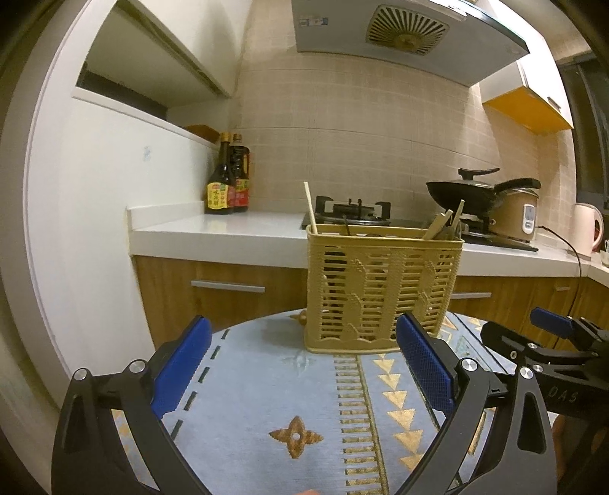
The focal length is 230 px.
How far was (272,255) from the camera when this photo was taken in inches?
14.77

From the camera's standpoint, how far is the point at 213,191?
2.219 ft

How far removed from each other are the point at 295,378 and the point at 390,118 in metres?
1.014

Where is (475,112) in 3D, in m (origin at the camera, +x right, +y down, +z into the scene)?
(0.876, -0.716, 0.797)

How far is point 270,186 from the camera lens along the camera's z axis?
3.038 feet

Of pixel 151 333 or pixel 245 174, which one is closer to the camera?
pixel 151 333

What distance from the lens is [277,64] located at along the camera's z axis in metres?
0.792

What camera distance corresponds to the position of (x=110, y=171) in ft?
0.975

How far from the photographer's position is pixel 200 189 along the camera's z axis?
2.302ft

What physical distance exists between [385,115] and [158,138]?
0.865 m

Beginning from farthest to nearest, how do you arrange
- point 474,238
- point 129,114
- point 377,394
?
point 474,238
point 129,114
point 377,394

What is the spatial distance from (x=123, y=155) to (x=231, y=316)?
1.265 ft

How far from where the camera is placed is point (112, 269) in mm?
331

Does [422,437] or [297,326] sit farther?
[297,326]

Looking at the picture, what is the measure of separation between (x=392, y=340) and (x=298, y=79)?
40.43 inches

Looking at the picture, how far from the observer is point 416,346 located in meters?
0.085

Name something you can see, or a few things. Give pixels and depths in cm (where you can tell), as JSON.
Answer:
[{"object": "white counter", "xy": [228, 236], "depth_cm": 37.0}, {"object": "blue patterned cloth", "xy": [289, 411], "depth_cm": 18.0}, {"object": "kettle", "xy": [587, 232]}, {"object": "tan slotted plastic utensil basket", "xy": [383, 289], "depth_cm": 24.1}, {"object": "gas hob", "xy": [353, 213], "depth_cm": 63.8}]

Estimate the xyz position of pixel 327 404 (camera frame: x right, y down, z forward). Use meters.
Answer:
(0.022, 0.144, 0.189)
